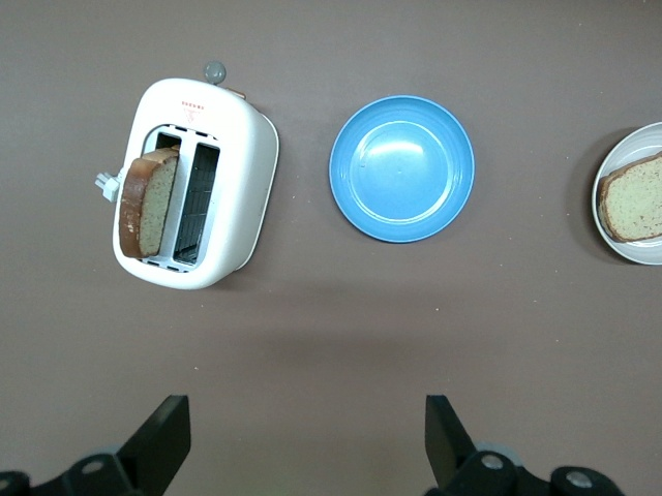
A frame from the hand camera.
**Question:** With this view, which vertical direction should the gripper go to avoid bumping into the bread slice seen at (150, 176)?
**Answer:** Down.

**Question:** hey, quick one: which side does the bread slice seen at (150, 176) need to scoot toward to be centred horizontally in the picture?
**Answer:** Right.

**Question:** Seen in this image, does the gripper lie right or left of the toaster seen at (226, 142)?
**Answer:** Right.

**Question:** In the camera frame, which vertical direction should the end effector take to avoid the toaster seen at (226, 142): down or up?
**Answer:** Down.

